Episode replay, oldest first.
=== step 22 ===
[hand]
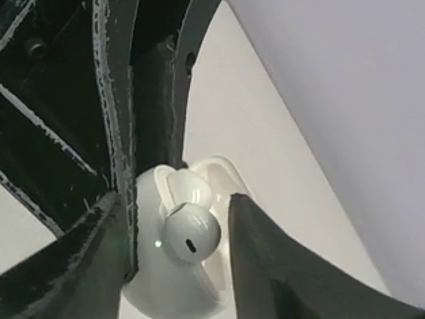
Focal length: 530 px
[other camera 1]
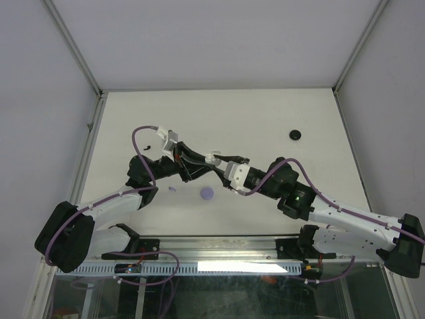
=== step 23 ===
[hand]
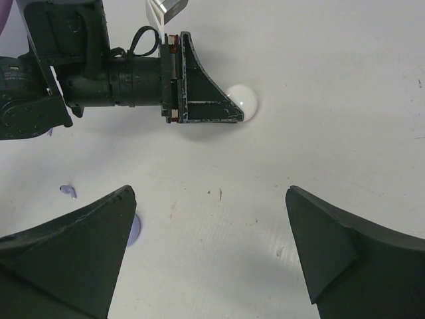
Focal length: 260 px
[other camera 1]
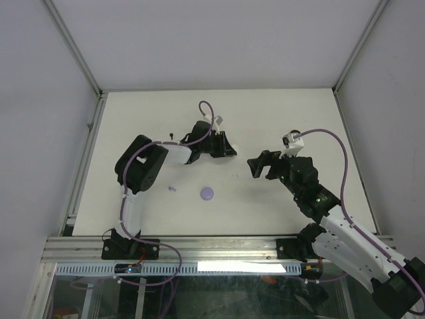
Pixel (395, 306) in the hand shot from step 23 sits 7 cm from the camera.
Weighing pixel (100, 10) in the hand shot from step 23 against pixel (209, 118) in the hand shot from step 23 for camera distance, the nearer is pixel (100, 10) in the hand shot from step 23.
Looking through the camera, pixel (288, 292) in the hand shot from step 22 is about 8 cm away.
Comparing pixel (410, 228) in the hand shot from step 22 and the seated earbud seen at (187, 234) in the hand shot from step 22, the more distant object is pixel (410, 228) in the hand shot from step 22.
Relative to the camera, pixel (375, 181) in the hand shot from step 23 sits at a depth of 27 cm.
